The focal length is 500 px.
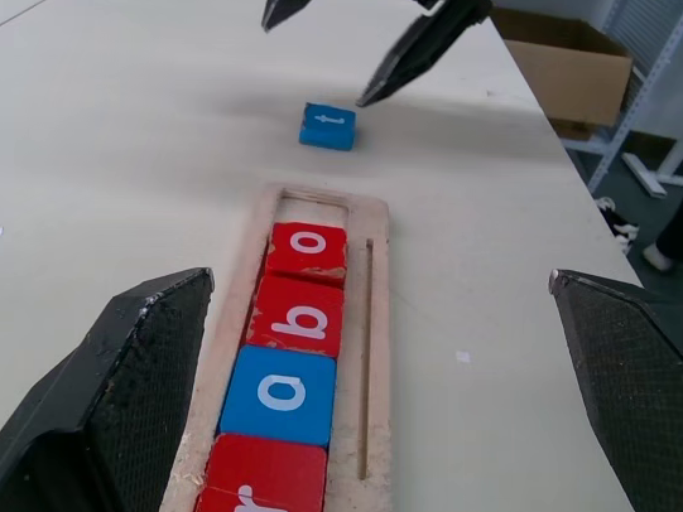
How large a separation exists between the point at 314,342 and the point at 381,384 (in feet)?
0.09

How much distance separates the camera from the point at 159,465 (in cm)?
7.4

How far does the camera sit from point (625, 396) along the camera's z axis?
7.8 cm

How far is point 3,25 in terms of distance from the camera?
31.8cm

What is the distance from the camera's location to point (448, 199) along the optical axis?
0.27 meters

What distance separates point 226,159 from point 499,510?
0.20m

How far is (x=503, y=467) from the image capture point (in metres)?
0.16

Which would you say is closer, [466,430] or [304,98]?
[466,430]

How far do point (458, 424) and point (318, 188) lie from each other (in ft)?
0.43

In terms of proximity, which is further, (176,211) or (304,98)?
(304,98)

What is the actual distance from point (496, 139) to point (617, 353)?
10.74 inches

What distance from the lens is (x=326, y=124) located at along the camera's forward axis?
0.28 metres

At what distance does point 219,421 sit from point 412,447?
0.198 feet

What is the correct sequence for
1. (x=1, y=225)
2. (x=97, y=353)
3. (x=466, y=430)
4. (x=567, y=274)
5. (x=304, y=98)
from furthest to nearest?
(x=304, y=98) > (x=1, y=225) > (x=466, y=430) > (x=567, y=274) > (x=97, y=353)

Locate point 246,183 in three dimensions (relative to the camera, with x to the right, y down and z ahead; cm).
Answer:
(-4.6, -3.5, 24.3)

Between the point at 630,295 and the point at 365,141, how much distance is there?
23.2 centimetres

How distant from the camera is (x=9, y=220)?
0.637 ft

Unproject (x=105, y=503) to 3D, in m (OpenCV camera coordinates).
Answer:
(-0.030, 0.031, 0.062)

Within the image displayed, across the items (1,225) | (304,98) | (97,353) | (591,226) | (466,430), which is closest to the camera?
(97,353)

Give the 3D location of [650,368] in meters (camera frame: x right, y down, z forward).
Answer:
(0.045, 0.017, 0.073)

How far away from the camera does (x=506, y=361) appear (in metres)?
0.19

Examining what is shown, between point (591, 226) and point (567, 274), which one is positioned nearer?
point (567, 274)

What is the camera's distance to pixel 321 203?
9.53 inches
